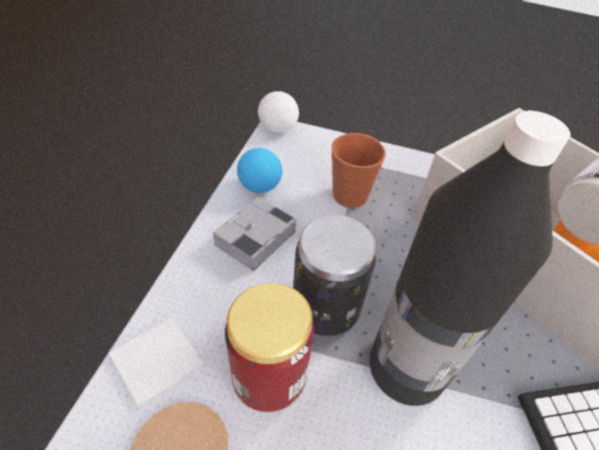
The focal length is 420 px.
> Report the depth value at the ball at (x=278, y=112).
67.8 centimeters
> Find the distance between the bottle at (x=469, y=262) and the camera.
25.6 centimeters
> Would the spot at (x=270, y=331) be farther from the viewpoint than the spot at (x=432, y=444)? Yes or no?
no
